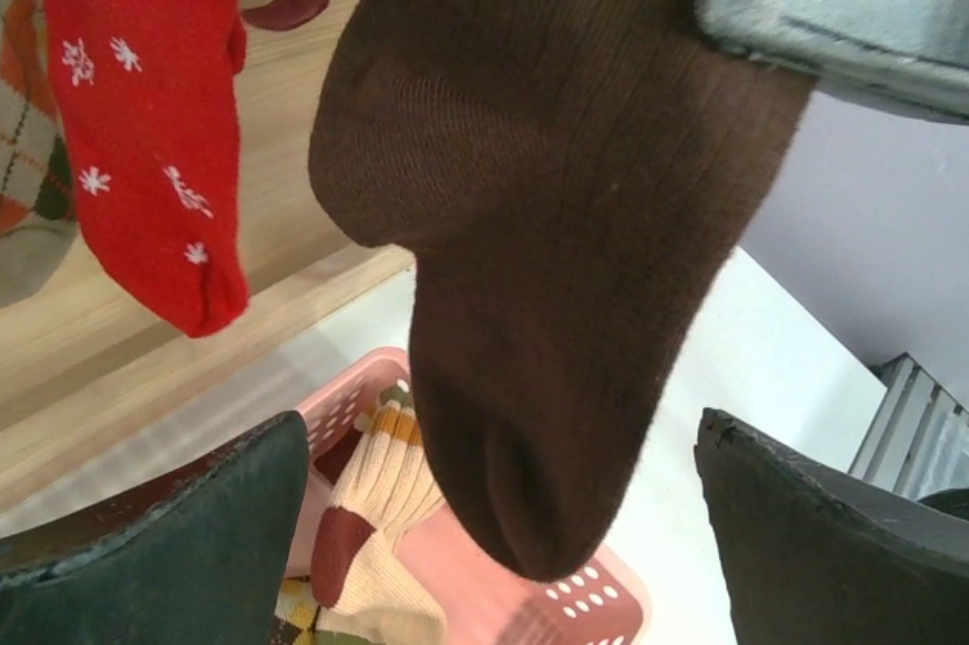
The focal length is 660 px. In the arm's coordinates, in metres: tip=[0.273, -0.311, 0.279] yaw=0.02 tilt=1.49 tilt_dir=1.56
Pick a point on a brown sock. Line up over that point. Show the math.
Brown sock: pixel (546, 144)
Spot straight below the gripper: (327, 628)
Offset right in the picture ~ -0.013 m (as if seen from straight overhead; perspective puts the point's pixel right of the landing spot)
Offset up in the picture ~ 0.028 m
Picture right, in the arm's axes = (cos(yaw), sin(yaw)) = (cos(0.02), sin(0.02)) = (1.000, 0.020)
Picture up, in the arm's axes = (-sin(yaw), cos(yaw)) = (-0.020, 1.000)
Move = offset right * picture right + offset up * picture up = -0.013 * (1.000, 0.020) + 0.028 * (-0.020, 1.000) = (-0.014, 0.028) m
Goal = tip + move = (0.273, -0.311) + (-0.014, 0.028) = (0.259, -0.283) m
Distance to move = sqrt((-0.014)**2 + 0.028**2) = 0.031 m
Lined up before the move (within 0.02 m)? 0.031 >= 0.02, so no
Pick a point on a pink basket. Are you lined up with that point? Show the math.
Pink basket: pixel (538, 644)
Spot straight below the gripper: (327, 628)
Offset right in the picture ~ 0.133 m
Offset up in the picture ~ 0.008 m (as if seen from straight overhead; perspective puts the point's pixel below the landing spot)
Picture right, in the arm's axes = (cos(yaw), sin(yaw)) = (cos(0.02), sin(0.02)) = (1.000, 0.020)
Picture up, in the arm's axes = (-sin(yaw), cos(yaw)) = (-0.020, 1.000)
Move = offset right * picture right + offset up * picture up = 0.133 * (1.000, 0.020) + 0.008 * (-0.020, 1.000) = (0.133, 0.011) m
Goal = tip + move = (0.273, -0.311) + (0.133, 0.011) = (0.406, -0.300) m
Distance to move = sqrt(0.133**2 + 0.011**2) = 0.133 m
Lined up (within 0.02 m)? 0.133 >= 0.02, so no
